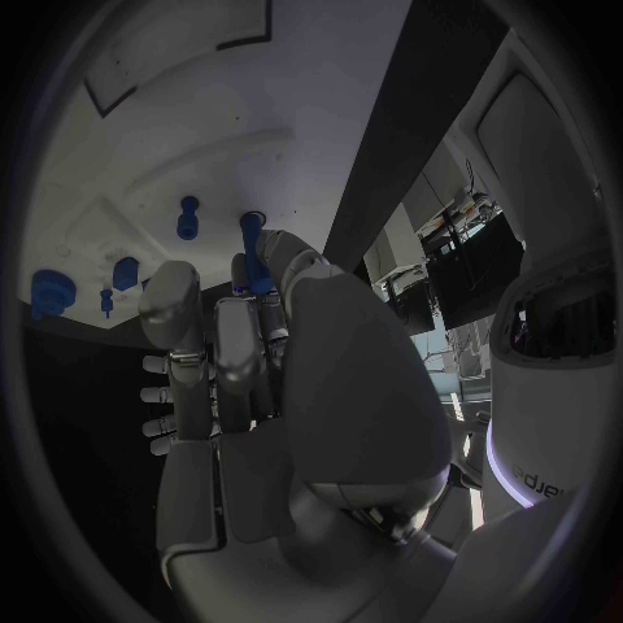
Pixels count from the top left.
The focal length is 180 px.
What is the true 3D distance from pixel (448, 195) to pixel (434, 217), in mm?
That's roughly 134 mm.

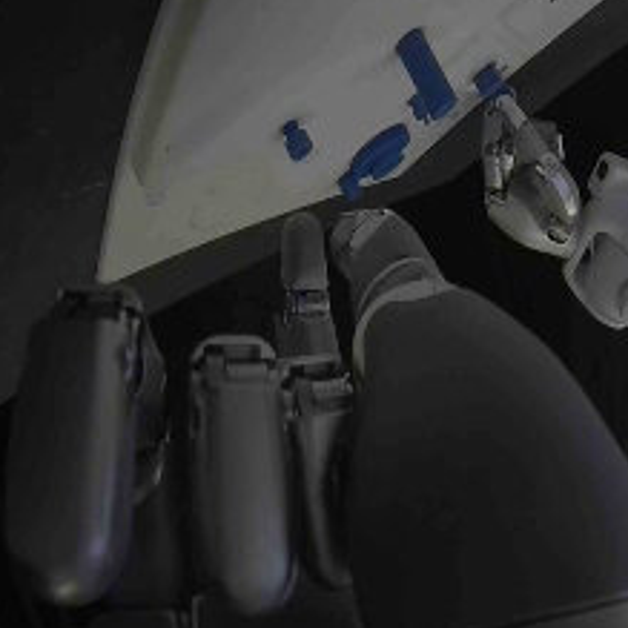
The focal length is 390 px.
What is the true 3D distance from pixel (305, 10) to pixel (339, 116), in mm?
That's roughly 97 mm.

